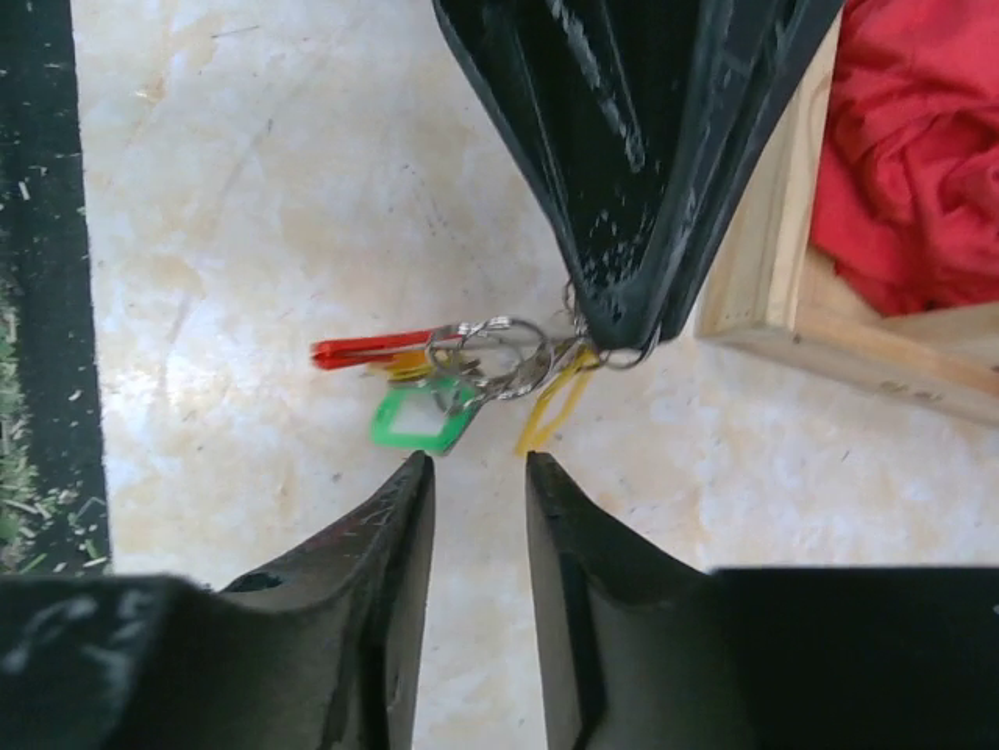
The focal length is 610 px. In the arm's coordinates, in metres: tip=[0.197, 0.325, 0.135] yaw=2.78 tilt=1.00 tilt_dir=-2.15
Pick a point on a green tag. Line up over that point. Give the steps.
Green tag: at (411, 421)
Going straight down, the gripper lands at: (395, 449)
Offset right in the picture ≈ 0.005 m
Offset up in the picture ≈ 0.013 m
Picture right, in the arm's axes = (cos(yaw), sin(yaw)) = (cos(2.78), sin(2.78)) = (-0.935, 0.354)
Picture up, in the arm's axes = (-sin(yaw), cos(yaw)) = (-0.354, -0.935)
Move = offset right · picture right + offset up · picture up = 0.005 · (-0.935, 0.354) + 0.013 · (-0.354, -0.935) = (-0.009, -0.010) m
Target = tip + move = (0.197, 0.325) + (-0.009, -0.010) = (0.188, 0.315) m
Distance to move = √((-0.009)² + (-0.010)²) = 0.013 m
Lined up before the move (within 0.02 m)? 0.013 < 0.02, so yes
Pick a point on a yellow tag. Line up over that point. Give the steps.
Yellow tag: at (536, 433)
Going straight down, the gripper lands at: (395, 449)
Offset right in the picture ≈ 0.063 m
Offset up in the picture ≈ 0.008 m
Picture right, in the arm's axes = (cos(yaw), sin(yaw)) = (cos(2.78), sin(2.78)) = (-0.935, 0.354)
Picture up, in the arm's axes = (-sin(yaw), cos(yaw)) = (-0.354, -0.935)
Move = offset right · picture right + offset up · picture up = 0.063 · (-0.935, 0.354) + 0.008 · (-0.354, -0.935) = (-0.062, 0.015) m
Target = tip + move = (0.197, 0.325) + (-0.062, 0.015) = (0.135, 0.340) m
Distance to move = √((-0.062)² + 0.015²) = 0.064 m
Lined up before the move (within 0.02 m)? 0.064 ≥ 0.02, so no
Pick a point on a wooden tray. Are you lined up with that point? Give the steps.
Wooden tray: at (775, 303)
Going straight down, the gripper lands at: (395, 449)
Offset right in the picture ≈ 0.153 m
Offset up in the picture ≈ 0.064 m
Picture right, in the arm's axes = (cos(yaw), sin(yaw)) = (cos(2.78), sin(2.78)) = (-0.935, 0.354)
Picture up, in the arm's axes = (-sin(yaw), cos(yaw)) = (-0.354, -0.935)
Move = offset right · picture right + offset up · picture up = 0.153 · (-0.935, 0.354) + 0.064 · (-0.354, -0.935) = (-0.166, -0.006) m
Target = tip + move = (0.197, 0.325) + (-0.166, -0.006) = (0.031, 0.319) m
Distance to move = √((-0.166)² + (-0.006)²) = 0.166 m
Lined up (within 0.02 m)? 0.166 ≥ 0.02, so no
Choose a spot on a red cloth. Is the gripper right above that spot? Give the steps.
Red cloth: at (907, 196)
Going straight down, the gripper lands at: (395, 449)
Offset right in the picture ≈ 0.235 m
Offset up in the picture ≈ 0.123 m
Picture right, in the arm's axes = (cos(yaw), sin(yaw)) = (cos(2.78), sin(2.78)) = (-0.935, 0.354)
Picture up, in the arm's axes = (-sin(yaw), cos(yaw)) = (-0.354, -0.935)
Move = offset right · picture right + offset up · picture up = 0.235 · (-0.935, 0.354) + 0.123 · (-0.354, -0.935) = (-0.263, -0.032) m
Target = tip + move = (0.197, 0.325) + (-0.263, -0.032) = (-0.066, 0.293) m
Distance to move = √((-0.263)² + (-0.032)²) = 0.265 m
Lined up (within 0.02 m)? 0.265 ≥ 0.02, so no
